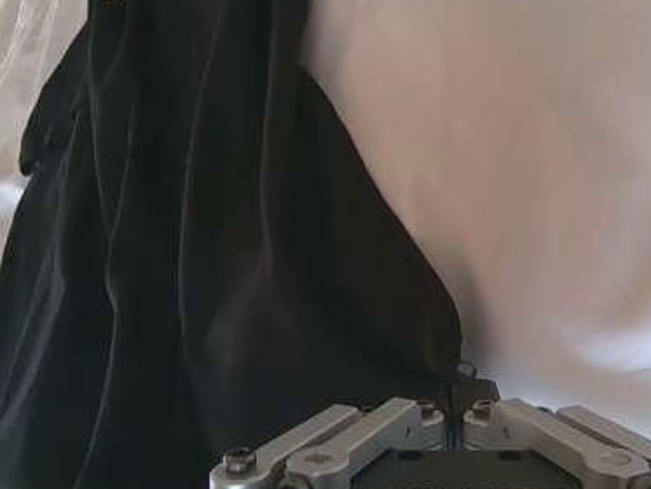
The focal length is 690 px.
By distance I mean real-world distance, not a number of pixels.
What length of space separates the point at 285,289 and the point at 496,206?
0.286 ft

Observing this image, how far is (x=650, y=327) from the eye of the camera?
7.40 inches

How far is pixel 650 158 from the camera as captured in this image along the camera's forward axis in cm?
19.4

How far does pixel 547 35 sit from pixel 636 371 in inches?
4.67

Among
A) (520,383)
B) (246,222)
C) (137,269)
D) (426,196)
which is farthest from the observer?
(137,269)

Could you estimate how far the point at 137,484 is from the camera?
1.049 ft

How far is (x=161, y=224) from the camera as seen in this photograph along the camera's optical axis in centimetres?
39.2

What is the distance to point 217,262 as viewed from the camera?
1.033 feet

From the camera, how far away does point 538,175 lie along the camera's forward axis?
0.738 ft

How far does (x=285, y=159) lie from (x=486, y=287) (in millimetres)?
108

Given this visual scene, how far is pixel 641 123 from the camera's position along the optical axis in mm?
198

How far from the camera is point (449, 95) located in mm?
261

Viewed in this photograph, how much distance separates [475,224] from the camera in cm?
24.1

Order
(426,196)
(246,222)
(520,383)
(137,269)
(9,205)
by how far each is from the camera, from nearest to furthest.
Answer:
(520,383) < (426,196) < (246,222) < (137,269) < (9,205)

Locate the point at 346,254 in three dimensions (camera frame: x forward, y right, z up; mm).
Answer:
(267, 9, -4)

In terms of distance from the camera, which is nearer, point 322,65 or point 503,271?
point 503,271

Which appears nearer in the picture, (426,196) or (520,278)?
(520,278)

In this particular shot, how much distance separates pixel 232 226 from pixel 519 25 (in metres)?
0.152

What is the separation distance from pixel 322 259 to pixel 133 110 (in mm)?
246

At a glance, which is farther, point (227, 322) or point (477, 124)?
point (227, 322)

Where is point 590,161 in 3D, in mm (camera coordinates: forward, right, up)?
(210, 85, 27)

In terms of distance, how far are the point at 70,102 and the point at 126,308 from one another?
32.1 centimetres

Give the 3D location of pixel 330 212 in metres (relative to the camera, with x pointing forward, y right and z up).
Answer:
(0.279, 0.003, 0.013)
